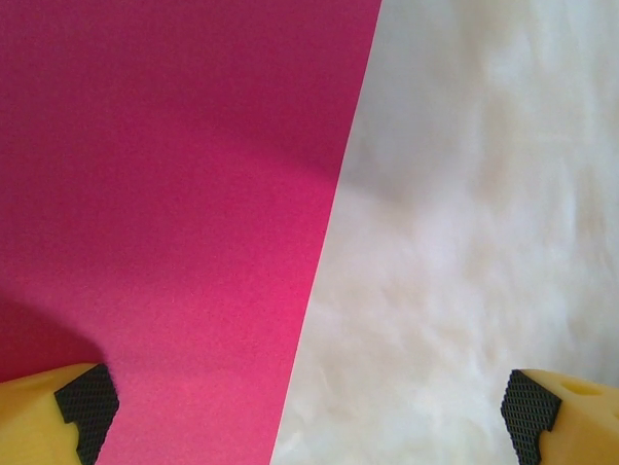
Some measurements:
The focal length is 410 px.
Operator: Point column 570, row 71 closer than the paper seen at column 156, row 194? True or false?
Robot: false
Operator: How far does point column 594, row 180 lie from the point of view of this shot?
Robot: about 19.5 centimetres
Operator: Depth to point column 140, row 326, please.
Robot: about 9.2 centimetres
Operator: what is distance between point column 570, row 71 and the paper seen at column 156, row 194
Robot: about 16.5 centimetres
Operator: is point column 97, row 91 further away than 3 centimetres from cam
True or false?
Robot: true
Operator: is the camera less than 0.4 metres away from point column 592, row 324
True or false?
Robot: true
